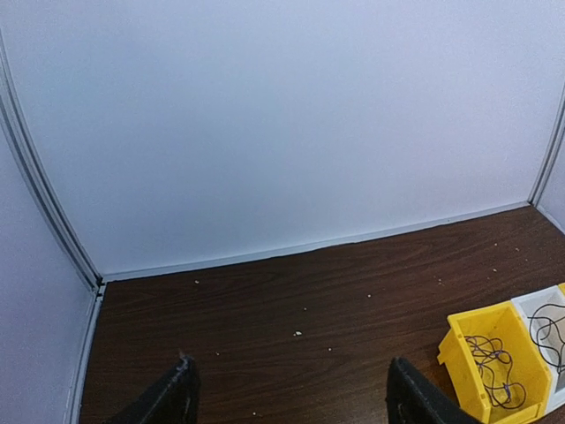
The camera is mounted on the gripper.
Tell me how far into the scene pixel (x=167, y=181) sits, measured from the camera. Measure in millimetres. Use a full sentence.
Looking through the camera, pixel (x=167, y=181) is about 470 mm away.

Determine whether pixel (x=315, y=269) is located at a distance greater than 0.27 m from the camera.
yes

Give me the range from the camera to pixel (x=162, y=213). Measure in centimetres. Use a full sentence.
In this image, the depth of pixel (x=162, y=213) is roughly 50.3 cm.

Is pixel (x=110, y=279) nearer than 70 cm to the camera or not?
yes

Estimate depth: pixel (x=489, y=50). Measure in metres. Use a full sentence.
Measured from the camera, pixel (x=489, y=50) is 0.422 m away.

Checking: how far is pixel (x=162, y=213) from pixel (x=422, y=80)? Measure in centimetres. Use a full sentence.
The Euclidean distance from pixel (x=162, y=213) to pixel (x=422, y=80) measures 51.9 cm.

